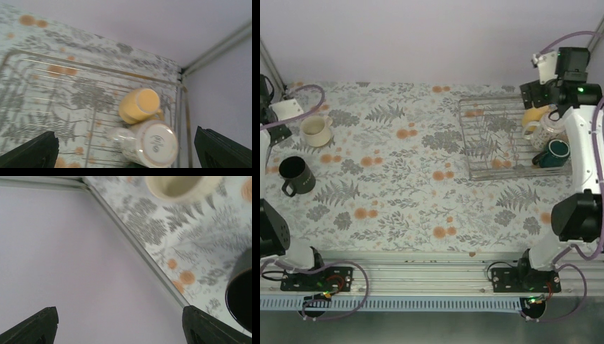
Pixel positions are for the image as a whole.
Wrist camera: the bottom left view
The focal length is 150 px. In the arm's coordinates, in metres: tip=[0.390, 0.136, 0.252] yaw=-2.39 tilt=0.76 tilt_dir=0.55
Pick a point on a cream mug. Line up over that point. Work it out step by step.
Cream mug: pixel (177, 186)
Where the gripper would land: (213, 249)
Offset right in the picture ≈ -0.069 m
Offset up in the picture ≈ 0.105 m
Picture right, in the arm's axes = (cos(yaw), sin(yaw)) = (cos(-2.39), sin(-2.39)) = (-0.731, -0.683)
Picture up, in the arm's axes = (-sin(yaw), cos(yaw)) = (0.683, -0.731)
Move = offset right × picture right + offset up × picture up = -0.069 × (-0.731, -0.683) + 0.105 × (0.683, -0.731) = (0.122, -0.030) m
Goal = tip + move = (0.390, 0.136) + (0.122, -0.030) = (0.512, 0.106) m
Length of the move = √(0.122² + (-0.030)²) = 0.126 m
Lined up before moving (within 0.02 m)? 0.126 ≥ 0.02, so no
